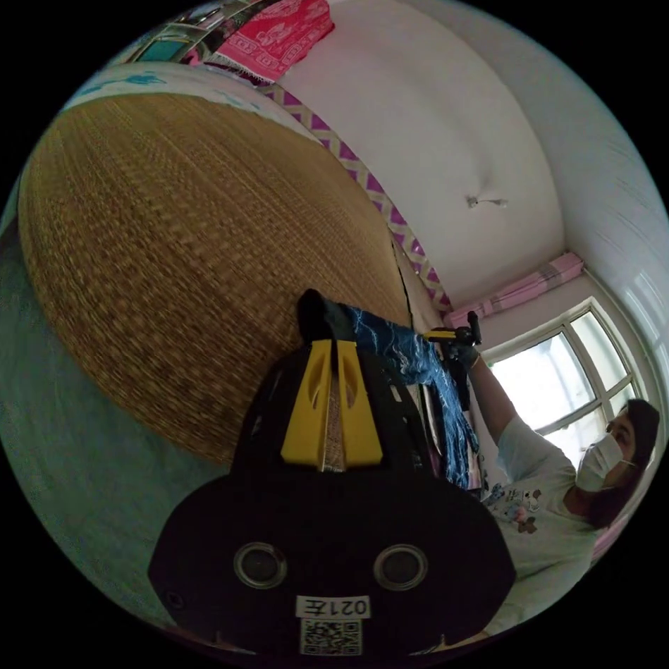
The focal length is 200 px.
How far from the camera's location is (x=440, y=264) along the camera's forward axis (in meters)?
2.759

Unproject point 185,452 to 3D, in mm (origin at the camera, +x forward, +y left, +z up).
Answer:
(146, 154, -120)

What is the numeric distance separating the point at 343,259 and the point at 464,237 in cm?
280.0

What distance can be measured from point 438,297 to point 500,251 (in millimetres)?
1351

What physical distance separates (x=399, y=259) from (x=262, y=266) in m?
1.750

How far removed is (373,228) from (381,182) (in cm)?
141.3

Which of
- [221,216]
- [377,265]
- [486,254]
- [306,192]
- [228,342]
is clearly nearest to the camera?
[228,342]

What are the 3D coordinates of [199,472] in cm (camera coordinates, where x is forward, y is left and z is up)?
(14.7, 14.3, -14.2)

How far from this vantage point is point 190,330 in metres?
0.200

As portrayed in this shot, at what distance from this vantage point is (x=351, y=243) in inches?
30.55

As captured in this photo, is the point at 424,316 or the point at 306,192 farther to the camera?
the point at 424,316

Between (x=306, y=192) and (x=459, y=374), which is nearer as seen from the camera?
(x=306, y=192)

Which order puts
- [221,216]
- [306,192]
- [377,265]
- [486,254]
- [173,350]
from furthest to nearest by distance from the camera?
[486,254], [377,265], [306,192], [221,216], [173,350]

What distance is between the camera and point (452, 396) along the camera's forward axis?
1.295m

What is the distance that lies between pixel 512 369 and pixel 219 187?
370.6 cm

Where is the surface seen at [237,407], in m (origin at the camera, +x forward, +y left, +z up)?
(0.213, 0.118, -0.087)

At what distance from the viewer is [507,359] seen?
236.3 cm

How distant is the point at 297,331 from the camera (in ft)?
1.143

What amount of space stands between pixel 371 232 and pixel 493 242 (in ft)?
8.212

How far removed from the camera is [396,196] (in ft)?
7.093

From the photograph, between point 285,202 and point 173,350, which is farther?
point 285,202

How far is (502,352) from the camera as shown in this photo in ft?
7.881

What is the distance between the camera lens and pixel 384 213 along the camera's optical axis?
236.1 centimetres
